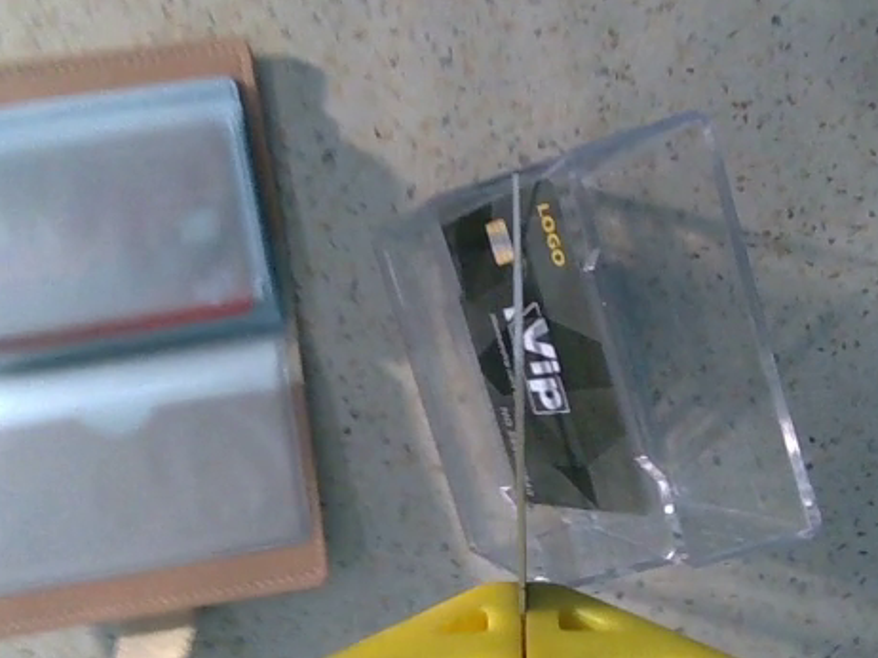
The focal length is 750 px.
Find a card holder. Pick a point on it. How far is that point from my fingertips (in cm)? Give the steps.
Where the fingertips would meet: at (525, 622), depth ≈ 9.3 cm
Card holder: at (124, 476), depth ≈ 20.8 cm
Forward = object depth - fingertip depth = 20.8 - 9.3 = 11.5 cm
Right of the fingertips ≈ -11.1 cm
Down from the fingertips ≈ 0.2 cm
Total distance = sqrt(forward^2 + right^2 + down^2) = sqrt(11.5^2 + (-11.1)^2 + 0.2^2) = 16.0 cm
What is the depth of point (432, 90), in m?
0.221
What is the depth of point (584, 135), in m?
0.226
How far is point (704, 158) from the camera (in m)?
0.230
